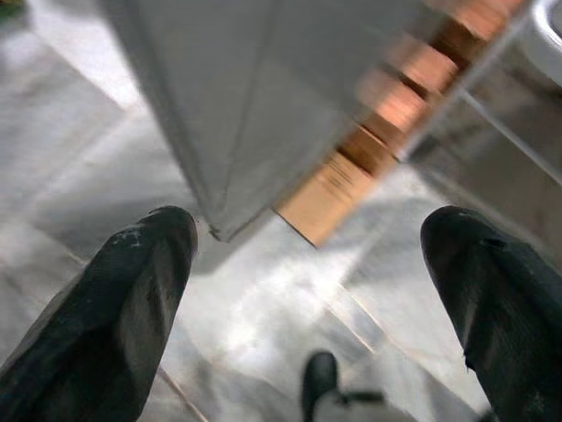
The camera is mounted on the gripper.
Judging by eye, the surface at (500, 414) is 2.7 inches from the camera.
Judging by eye, the surface at (175, 391) is 26.6 inches from the camera.
Judging by eye, the surface at (501, 246) is 2.9 inches from the camera.
Judging by eye, the surface at (275, 288) is 28.2 inches from the camera.
Judging by eye, the surface at (523, 232) is 29.9 inches from the camera.
Judging by eye, the surface at (323, 177) is 30.1 inches from the camera.
